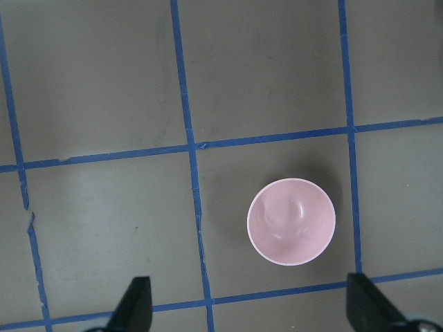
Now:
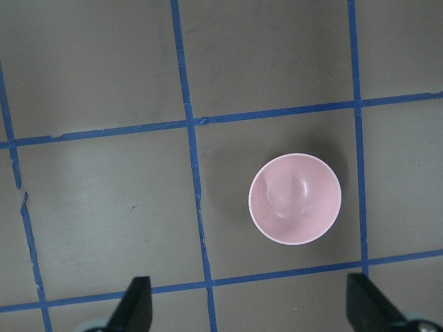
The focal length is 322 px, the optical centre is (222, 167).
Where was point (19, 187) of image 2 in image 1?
[26, 208]
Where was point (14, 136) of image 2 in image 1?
[23, 159]
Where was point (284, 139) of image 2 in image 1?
[281, 163]
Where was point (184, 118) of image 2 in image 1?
[185, 143]
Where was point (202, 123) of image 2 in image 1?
[203, 147]
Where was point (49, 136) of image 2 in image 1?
[56, 160]
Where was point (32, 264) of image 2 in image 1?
[37, 282]
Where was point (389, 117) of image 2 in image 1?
[381, 143]
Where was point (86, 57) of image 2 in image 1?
[94, 85]
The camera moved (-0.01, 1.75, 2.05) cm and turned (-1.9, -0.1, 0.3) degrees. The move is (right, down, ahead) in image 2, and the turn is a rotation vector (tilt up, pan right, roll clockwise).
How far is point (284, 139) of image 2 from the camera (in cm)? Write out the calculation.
Match in image 1: (281, 163)
Lens distortion: small
Corrected for the turn = (281, 163) rotated by (1.9, 0.1, -0.3) degrees = (282, 152)
Shift in y = 152 - 139 = 13 px
Pixels from centre = 152 - 167 = -15 px
Depth = (focal length * move down - pixels from centre * move ahead) / shift = (322 * 1.75 - (-15) * 2.05) / 13 = (563.5 - (-30.75)) / 13 = 594.25 / 13 = 45.7 cm
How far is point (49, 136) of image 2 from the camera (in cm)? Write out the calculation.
Match in image 1: (56, 160)
Lens distortion: small
Corrected for the turn = (56, 160) rotated by (1.9, 0.1, -0.3) degrees = (56, 150)
Shift in y = 150 - 136 = 14 px
Pixels from centre = 150 - 167 = -17 px
Depth = (focal length * move down - pixels from centre * move ahead) / shift = (322 * 1.75 - (-17) * 2.05) / 14 = (563.5 - (-34.85)) / 14 = 598.35 / 14 = 42.7 cm
